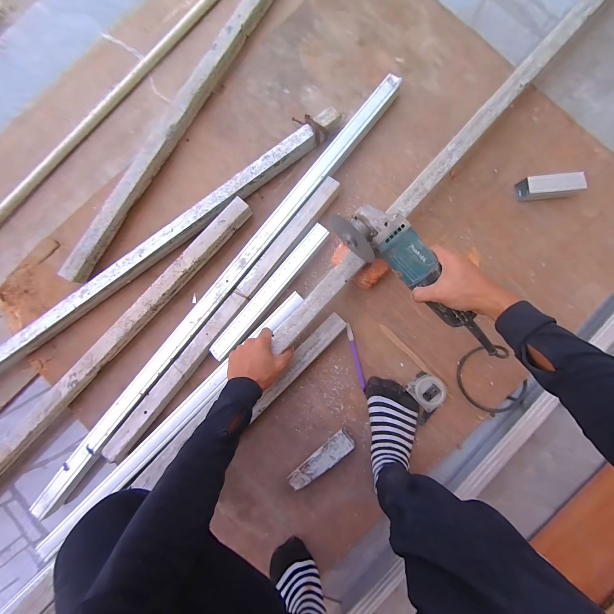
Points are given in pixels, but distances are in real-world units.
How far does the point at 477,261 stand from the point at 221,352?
0.565 metres

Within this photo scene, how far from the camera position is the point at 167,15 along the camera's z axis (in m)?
0.670

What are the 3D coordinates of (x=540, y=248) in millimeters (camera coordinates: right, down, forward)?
(492, -123, 556)

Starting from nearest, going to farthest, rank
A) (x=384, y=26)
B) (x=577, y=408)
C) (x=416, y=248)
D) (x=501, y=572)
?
(x=501, y=572), (x=577, y=408), (x=416, y=248), (x=384, y=26)

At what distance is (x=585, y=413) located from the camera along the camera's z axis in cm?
27.4

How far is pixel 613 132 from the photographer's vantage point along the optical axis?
601mm

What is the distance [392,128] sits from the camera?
1.962ft

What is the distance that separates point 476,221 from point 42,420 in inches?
38.98

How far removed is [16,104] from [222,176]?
0.638 metres

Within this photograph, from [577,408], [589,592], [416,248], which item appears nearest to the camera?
[577,408]

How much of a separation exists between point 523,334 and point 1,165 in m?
1.157

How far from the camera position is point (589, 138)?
1.873 ft

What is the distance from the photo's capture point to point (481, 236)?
0.557m

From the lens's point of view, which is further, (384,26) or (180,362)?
(384,26)

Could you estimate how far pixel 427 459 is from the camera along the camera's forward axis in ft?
1.731

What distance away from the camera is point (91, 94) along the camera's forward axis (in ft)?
2.232

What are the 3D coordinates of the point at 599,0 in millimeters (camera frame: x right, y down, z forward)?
(594, -624, 537)

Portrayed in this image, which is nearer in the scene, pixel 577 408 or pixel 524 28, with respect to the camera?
pixel 577 408

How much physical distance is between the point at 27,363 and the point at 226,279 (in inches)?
19.11

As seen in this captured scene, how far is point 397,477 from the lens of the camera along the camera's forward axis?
0.405 metres

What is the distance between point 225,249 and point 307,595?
0.675m

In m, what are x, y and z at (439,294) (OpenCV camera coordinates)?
(0.193, -0.018, 0.383)

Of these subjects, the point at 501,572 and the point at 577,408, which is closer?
the point at 501,572
